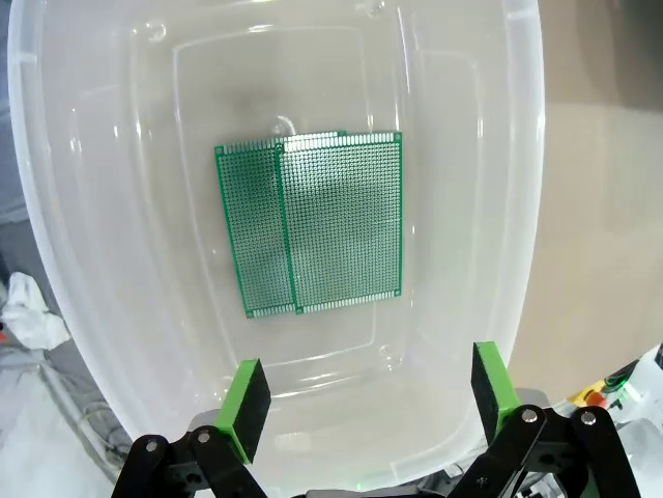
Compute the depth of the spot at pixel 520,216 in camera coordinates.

16 cm

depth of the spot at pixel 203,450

9 cm

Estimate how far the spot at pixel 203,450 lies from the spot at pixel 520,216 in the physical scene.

16 cm

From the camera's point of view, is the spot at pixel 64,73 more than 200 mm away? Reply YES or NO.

NO

